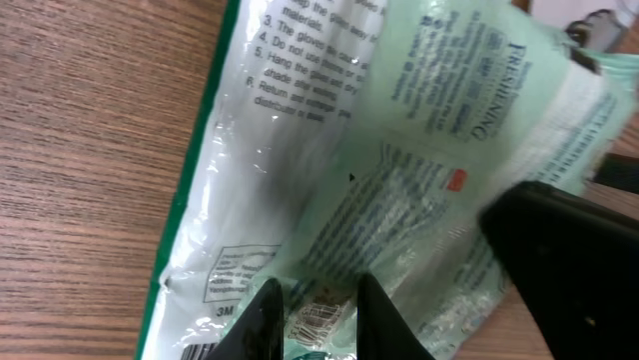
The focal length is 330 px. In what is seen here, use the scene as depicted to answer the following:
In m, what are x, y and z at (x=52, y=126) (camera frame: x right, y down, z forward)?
(-0.067, -0.014, 0.082)

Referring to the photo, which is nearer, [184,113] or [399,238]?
[184,113]

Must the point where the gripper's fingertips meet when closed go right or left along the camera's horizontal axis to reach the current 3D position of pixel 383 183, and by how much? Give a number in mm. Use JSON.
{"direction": "right", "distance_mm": 22}

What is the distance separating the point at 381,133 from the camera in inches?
3.89

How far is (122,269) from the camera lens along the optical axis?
0.100 meters

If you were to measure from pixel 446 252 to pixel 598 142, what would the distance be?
63 millimetres

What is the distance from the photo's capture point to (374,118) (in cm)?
9.7

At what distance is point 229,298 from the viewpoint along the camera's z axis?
0.359 ft

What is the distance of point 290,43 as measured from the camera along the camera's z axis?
0.085m

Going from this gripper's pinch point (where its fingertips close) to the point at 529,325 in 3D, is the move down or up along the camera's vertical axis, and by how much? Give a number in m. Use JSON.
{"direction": "down", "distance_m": 0.047}

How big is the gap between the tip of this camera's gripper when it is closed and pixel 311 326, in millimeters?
27

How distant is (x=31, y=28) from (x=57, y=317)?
0.083m

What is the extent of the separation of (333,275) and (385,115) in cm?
5.6

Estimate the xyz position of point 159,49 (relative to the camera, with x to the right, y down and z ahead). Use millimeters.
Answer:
(-40, -34, 82)

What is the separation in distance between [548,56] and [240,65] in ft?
0.299

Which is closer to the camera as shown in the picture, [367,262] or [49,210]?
[49,210]

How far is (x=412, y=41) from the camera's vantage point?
0.293ft

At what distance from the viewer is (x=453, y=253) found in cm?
12.3

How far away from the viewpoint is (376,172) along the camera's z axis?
0.335 ft

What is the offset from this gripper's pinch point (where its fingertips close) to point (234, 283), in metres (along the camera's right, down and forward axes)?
(-0.027, 0.000, 0.012)

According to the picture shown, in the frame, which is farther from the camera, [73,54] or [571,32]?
[571,32]

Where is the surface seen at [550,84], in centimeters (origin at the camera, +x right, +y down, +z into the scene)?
(7.2, -3.0, 9.9)

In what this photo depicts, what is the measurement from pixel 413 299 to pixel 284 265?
5.6cm

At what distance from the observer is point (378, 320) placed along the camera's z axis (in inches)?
2.77

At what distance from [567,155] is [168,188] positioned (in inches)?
5.15
